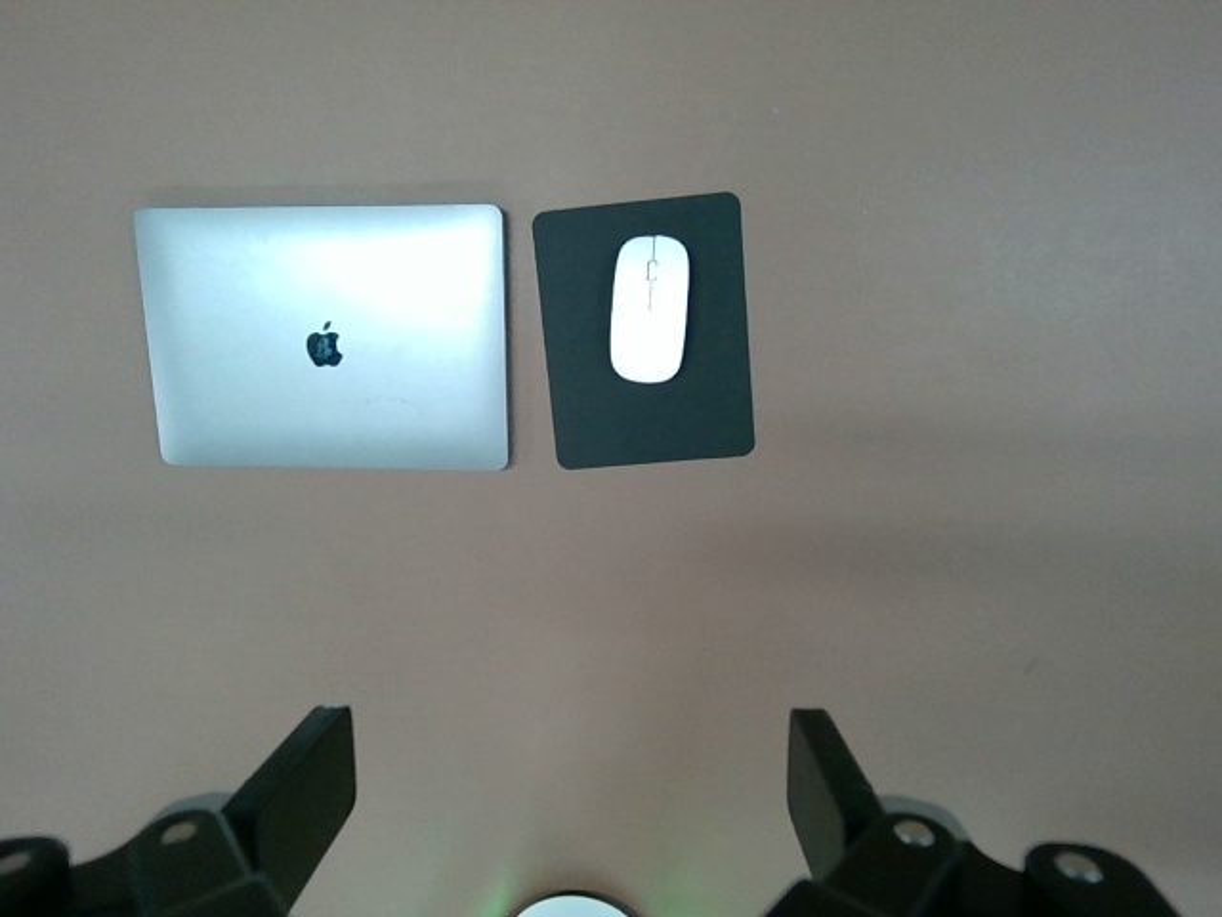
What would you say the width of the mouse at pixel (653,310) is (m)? 0.059 m.
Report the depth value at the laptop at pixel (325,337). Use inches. 23.8 in.
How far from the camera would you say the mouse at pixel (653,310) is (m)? 0.583 m.
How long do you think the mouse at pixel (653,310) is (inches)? 4.5 in.
